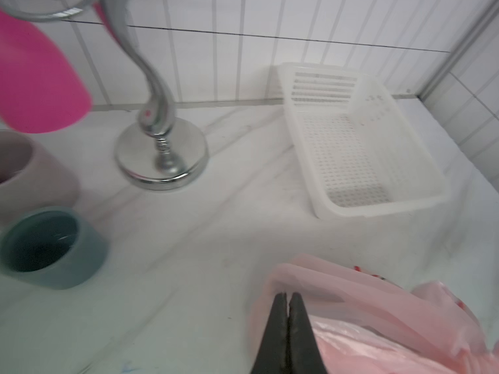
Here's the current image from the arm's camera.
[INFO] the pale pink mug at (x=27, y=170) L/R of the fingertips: left
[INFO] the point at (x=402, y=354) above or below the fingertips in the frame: below
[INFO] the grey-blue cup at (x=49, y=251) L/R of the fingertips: left
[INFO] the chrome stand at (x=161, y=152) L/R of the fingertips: left
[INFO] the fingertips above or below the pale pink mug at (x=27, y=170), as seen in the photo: below
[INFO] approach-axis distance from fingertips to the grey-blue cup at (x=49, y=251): 14.0 centimetres
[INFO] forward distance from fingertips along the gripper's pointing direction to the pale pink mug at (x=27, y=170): 17.6 centimetres
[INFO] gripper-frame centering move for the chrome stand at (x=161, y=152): left 20.6 centimetres, then down 4.5 centimetres
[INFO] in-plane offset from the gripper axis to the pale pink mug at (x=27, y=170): left 30.3 centimetres, then down 2.3 centimetres
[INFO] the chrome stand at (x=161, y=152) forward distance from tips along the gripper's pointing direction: 29.0 centimetres
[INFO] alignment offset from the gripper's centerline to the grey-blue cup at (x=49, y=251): left 28.5 centimetres, then down 10.8 centimetres
